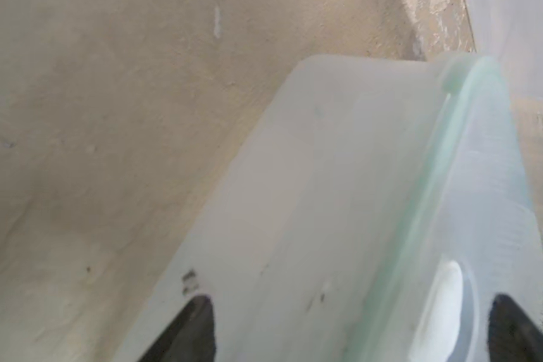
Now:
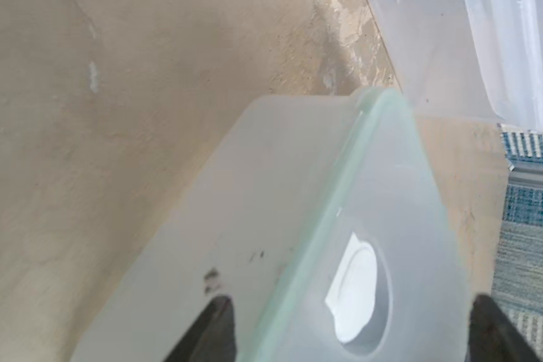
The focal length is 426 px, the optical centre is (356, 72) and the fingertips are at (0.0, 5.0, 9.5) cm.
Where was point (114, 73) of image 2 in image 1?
[235, 19]
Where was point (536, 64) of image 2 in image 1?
out of view
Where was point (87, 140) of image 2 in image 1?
[209, 86]
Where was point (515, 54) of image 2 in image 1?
out of view
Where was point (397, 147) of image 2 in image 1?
[489, 133]
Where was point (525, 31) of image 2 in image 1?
out of view
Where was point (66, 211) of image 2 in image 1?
[187, 157]
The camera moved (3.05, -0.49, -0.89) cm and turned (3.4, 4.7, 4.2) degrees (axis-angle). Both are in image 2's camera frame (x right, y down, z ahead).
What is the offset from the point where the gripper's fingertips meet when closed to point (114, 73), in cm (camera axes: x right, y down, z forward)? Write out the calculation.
Match in image 1: (235, 19)
Lens distortion: small
With the camera's turn undone = (235, 19) rotated by (-3.4, -4.7, -4.2) degrees = (194, 54)
Shift in x = 194 - 114 = 80 px
Pixels from centre = 194 - 356 = -162 px
Depth = (focal length × move right - pixels from centre × move ahead) / shift = (426 × 3.05 - (-162) × (-0.89)) / 80 = (1299.3 - 144.18) / 80 = 1155.12 / 80 = 14.4 cm
Right of the camera = (x - centre x) × depth / focal length = (114 - 356) × 14.4 / 426 = -8.2 cm
Down from the camera = (y - centre y) × depth / focal length = (73 - 72) × 14.4 / 426 = 0.0 cm
Offset = (right, down, depth) - fingertips = (-8.2, 0.0, 14.4) - (0.0, 5.0, 9.5) = (-8.2, -5.0, 4.9) cm
Between the fingers? no
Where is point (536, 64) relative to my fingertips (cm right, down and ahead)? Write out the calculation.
Match in image 1: out of view, so can't triangulate
Depth ≈ 25.7 cm
Right of the camera = (x - centre x) × depth / focal length = (536 - 356) × 25.7 / 426 = 10.9 cm
Down from the camera = (y - centre y) × depth / focal length = (64 - 72) × 25.7 / 426 = -0.5 cm
Offset = (right, down, depth) - fingertips = (10.9, -0.5, 25.7) - (0.0, 5.0, 9.5) = (10.9, -5.5, 16.2) cm
Between the fingers? no
